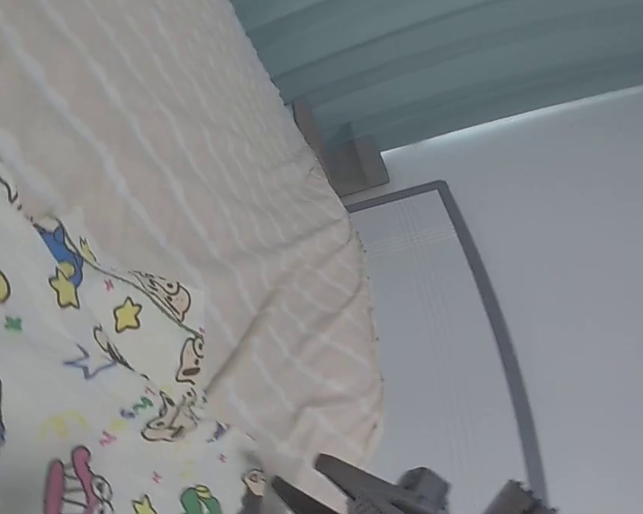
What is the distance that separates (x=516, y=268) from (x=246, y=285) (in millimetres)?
1030

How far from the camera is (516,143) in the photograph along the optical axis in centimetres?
165.6

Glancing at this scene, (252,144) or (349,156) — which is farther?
(349,156)

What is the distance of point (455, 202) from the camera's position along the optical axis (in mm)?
1525

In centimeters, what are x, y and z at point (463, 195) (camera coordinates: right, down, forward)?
(53.2, -23.0, 154.4)

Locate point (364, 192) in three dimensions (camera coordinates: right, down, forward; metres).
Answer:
(0.177, -0.260, 1.694)

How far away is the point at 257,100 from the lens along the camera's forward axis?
0.931 metres

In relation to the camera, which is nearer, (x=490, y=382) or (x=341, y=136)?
(x=490, y=382)

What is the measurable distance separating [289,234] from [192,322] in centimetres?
51.0

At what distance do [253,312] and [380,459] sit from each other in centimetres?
65.5

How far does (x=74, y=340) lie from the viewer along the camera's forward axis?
15.2 cm

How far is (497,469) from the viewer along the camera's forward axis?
2.858 feet

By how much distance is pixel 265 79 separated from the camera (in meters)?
1.138

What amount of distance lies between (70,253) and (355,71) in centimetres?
161.9

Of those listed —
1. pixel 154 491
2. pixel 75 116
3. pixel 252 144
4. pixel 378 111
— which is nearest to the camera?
pixel 154 491

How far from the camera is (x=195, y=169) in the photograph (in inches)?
17.90

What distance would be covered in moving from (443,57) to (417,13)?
0.217 metres

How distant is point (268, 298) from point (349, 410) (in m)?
0.275

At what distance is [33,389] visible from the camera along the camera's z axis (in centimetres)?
13.0

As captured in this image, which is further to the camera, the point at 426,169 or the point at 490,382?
the point at 426,169

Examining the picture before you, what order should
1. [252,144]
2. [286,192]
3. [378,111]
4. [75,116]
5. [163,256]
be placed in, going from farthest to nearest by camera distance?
[378,111] → [286,192] → [252,144] → [163,256] → [75,116]

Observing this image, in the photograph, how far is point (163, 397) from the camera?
205mm

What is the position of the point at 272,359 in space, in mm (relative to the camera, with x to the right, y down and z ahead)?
(-64, 139, 536)
